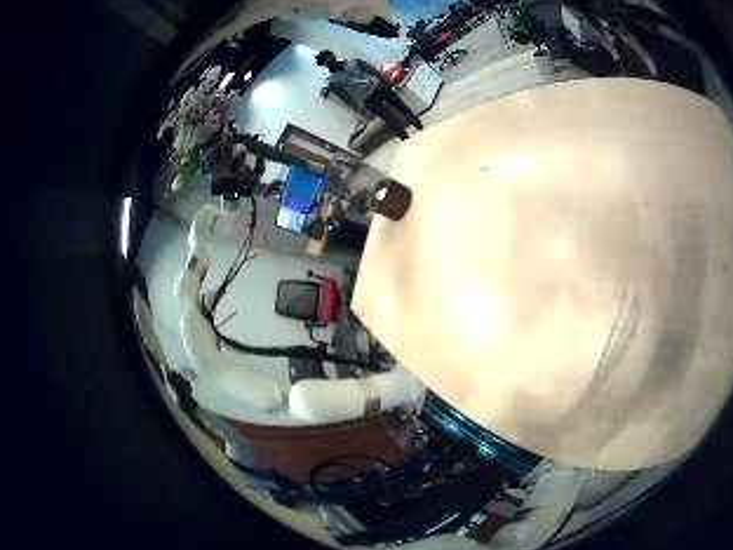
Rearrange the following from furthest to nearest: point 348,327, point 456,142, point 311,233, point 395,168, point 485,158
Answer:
point 348,327 > point 311,233 > point 395,168 > point 456,142 > point 485,158

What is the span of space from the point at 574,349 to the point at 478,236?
0.821ft

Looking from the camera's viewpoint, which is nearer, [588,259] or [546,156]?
[588,259]

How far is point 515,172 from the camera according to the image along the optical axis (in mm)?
200

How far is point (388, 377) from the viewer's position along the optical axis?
459 mm

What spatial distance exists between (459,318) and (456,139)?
464mm

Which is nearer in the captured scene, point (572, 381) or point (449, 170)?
point (572, 381)

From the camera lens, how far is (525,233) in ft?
0.622

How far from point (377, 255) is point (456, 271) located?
35.3cm

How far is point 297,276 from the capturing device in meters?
2.495

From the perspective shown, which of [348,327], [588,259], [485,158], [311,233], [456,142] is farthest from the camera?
[348,327]

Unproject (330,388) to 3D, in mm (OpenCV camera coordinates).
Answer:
(-104, 262, 398)

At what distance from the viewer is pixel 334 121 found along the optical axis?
3177 mm

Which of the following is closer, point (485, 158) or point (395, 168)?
point (485, 158)

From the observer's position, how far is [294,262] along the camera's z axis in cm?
253.6

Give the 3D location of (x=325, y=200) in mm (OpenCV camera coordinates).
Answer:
(-375, -591, 1459)

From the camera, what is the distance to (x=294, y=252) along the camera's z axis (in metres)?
2.538

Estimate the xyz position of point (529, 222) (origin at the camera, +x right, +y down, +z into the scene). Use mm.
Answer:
(245, -77, 182)

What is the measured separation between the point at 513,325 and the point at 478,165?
1.113 ft

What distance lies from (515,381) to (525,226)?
25.4 centimetres

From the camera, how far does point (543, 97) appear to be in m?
0.112

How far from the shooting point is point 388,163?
2335 millimetres

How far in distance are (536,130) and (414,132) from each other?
2.384 meters
